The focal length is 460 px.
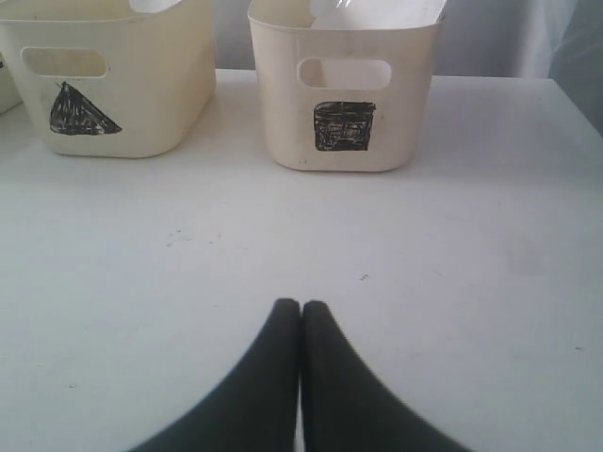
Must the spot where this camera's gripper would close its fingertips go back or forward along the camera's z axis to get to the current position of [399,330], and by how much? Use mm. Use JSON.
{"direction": "forward", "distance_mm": 203}

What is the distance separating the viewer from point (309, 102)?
433mm

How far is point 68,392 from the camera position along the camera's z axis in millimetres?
294

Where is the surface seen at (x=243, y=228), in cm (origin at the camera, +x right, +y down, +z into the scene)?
(-5.2, 2.1, 42.4)

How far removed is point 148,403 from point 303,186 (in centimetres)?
25.7

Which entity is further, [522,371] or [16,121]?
[16,121]

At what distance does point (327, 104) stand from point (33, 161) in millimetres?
354

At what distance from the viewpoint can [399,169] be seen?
49.9 centimetres

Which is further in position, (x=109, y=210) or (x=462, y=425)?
(x=109, y=210)

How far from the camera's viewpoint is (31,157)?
54.9 centimetres

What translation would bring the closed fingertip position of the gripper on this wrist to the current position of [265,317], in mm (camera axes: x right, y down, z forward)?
(-27, 48, 217)

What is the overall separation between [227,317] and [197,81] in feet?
1.08

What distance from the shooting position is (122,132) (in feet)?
1.65

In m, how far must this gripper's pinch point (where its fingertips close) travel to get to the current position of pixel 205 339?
0.22

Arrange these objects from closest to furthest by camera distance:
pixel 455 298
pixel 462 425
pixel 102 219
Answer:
pixel 462 425 → pixel 455 298 → pixel 102 219

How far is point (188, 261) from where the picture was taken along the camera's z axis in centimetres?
39.0

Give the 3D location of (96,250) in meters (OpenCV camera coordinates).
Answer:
(-0.177, 0.039, 0.407)

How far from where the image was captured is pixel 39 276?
15.01 inches

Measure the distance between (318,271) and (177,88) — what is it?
262 millimetres

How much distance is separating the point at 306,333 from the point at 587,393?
10.46 inches

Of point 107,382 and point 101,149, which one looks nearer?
point 107,382

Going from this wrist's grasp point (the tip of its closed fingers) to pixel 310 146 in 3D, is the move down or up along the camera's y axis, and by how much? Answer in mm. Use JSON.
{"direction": "up", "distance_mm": 93}

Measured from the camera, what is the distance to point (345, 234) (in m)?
0.41

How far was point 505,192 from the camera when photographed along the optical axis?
1.495ft

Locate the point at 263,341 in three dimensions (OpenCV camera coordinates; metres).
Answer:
(-0.007, 0.027, 0.094)

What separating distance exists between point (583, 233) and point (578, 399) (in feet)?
0.57

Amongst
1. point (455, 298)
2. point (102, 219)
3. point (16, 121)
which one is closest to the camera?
point (455, 298)
